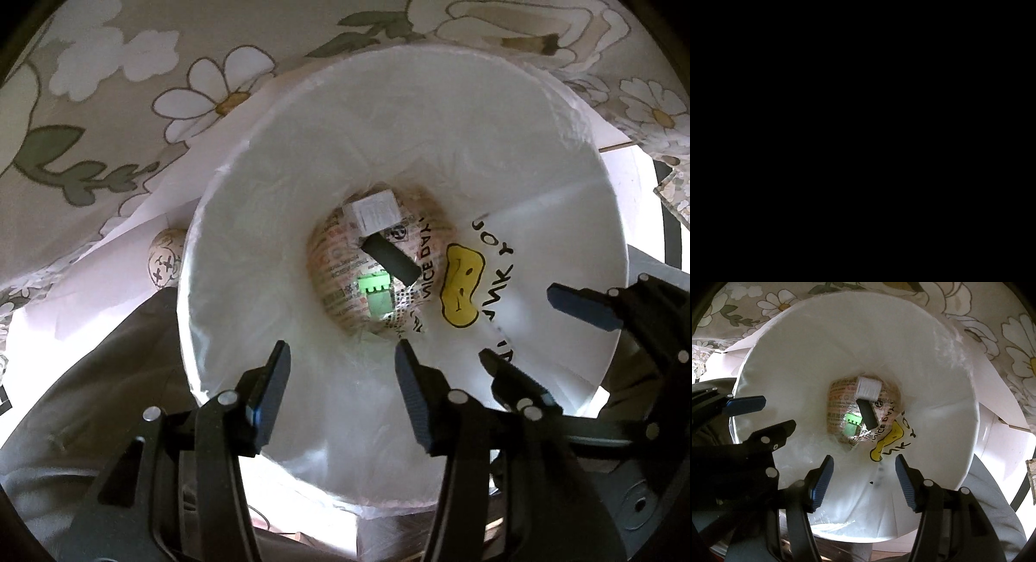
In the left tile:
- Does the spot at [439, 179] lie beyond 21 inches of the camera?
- no
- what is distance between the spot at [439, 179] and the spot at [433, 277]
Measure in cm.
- 14.9 centimeters
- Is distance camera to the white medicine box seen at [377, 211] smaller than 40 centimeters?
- yes
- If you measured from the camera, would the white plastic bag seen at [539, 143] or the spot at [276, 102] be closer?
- the spot at [276, 102]
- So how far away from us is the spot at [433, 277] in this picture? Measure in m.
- 0.342 meters
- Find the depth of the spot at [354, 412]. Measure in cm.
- 17.1 centimeters
